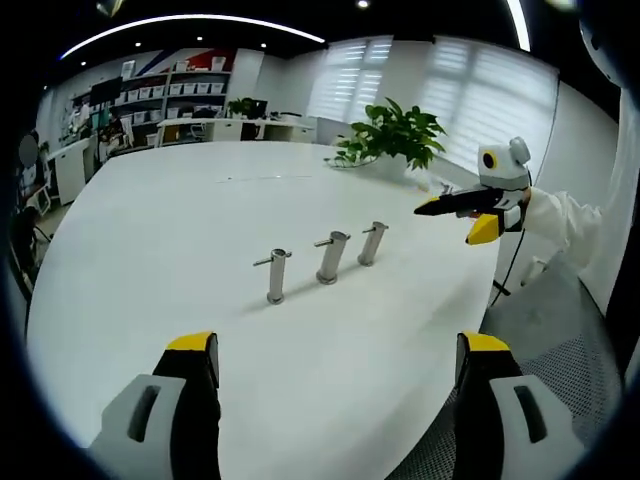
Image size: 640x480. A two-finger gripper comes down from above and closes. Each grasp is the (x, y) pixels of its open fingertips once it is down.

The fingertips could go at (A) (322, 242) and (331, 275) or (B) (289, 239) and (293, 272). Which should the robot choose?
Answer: A

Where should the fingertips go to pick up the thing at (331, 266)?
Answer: [[318, 251], [343, 266]]

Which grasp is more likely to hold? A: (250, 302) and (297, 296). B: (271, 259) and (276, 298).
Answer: B

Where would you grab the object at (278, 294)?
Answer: [[246, 280], [289, 277]]

